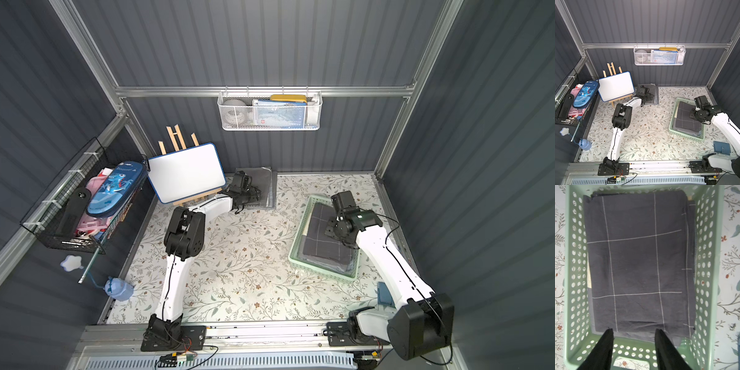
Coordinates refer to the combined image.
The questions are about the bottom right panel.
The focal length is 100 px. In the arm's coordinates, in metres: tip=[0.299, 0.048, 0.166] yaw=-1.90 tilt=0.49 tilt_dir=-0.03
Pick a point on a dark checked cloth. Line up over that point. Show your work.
Dark checked cloth: at (636, 265)
Spot straight below the gripper: (644, 305)
Offset right in the picture ≈ -0.016 m
Offset up in the picture ≈ 0.069 m
Picture right, in the arm's axes = (cos(yaw), sin(yaw)) = (cos(-1.90), sin(-1.90)) = (-0.323, -0.946)
Picture up, in the arm's axes = (-sin(yaw), cos(yaw)) = (0.946, -0.323)
Move = offset right * picture right + offset up * picture up = -0.016 * (-0.323, -0.946) + 0.069 * (0.946, -0.323) = (0.070, -0.007) m
New position = tip + move = (0.299, 0.048) + (0.070, -0.007) = (0.369, 0.041) m
Distance to move = sqrt(0.070^2 + (-0.007)^2) = 0.070 m
Lined up before moving (within 0.02 m)? 0.070 >= 0.02, so no
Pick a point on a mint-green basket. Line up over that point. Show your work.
Mint-green basket: at (568, 281)
Spot straight below the gripper: (644, 305)
Offset right in the picture ≈ -0.138 m
Offset up in the picture ≈ 0.042 m
Picture right, in the arm's axes = (cos(yaw), sin(yaw)) = (cos(-1.90), sin(-1.90)) = (-0.323, -0.946)
Picture up, in the arm's axes = (-sin(yaw), cos(yaw)) = (0.946, -0.323)
Move = offset right * picture right + offset up * picture up = -0.138 * (-0.323, -0.946) + 0.042 * (0.946, -0.323) = (0.084, 0.117) m
New position = tip + move = (0.299, 0.048) + (0.084, 0.117) = (0.383, 0.165) m
Distance to move = sqrt(0.084^2 + 0.117^2) = 0.144 m
Lined up before moving (within 0.02 m)? 0.144 >= 0.02, so no
